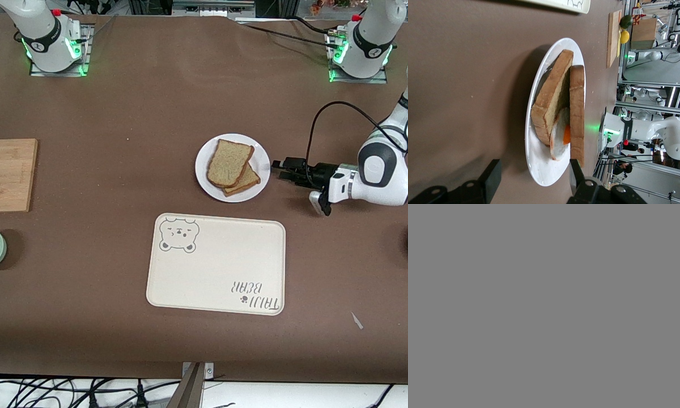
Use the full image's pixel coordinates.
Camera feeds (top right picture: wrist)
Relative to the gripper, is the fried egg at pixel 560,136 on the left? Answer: No.
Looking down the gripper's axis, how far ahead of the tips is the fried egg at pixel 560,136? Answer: About 8.4 cm, forward only.
